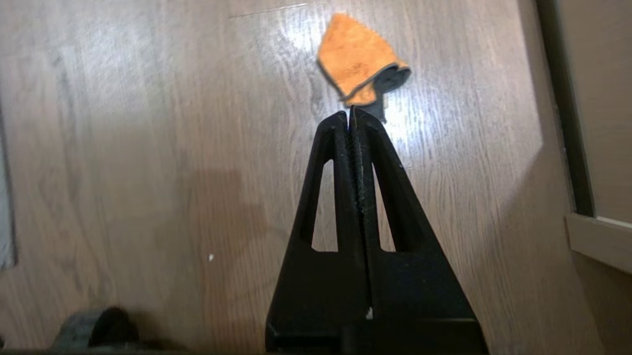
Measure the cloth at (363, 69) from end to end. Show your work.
Actual span ~ 14.9 cm
Edges: (318, 45), (398, 88)
Apparent span = sqrt((398 - 318)**2 + (88 - 45)**2) = 91 px
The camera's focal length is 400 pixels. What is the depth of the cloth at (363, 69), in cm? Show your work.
Depth = focal length * actual span / apparent span = 400 * 14.9 / 91 = 65.5 cm
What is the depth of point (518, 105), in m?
0.68
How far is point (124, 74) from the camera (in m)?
0.66
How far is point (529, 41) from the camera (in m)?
0.68
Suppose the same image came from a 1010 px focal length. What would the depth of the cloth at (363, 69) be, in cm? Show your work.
Depth = focal length * actual span / apparent span = 1010 * 14.9 / 91 = 165.4 cm
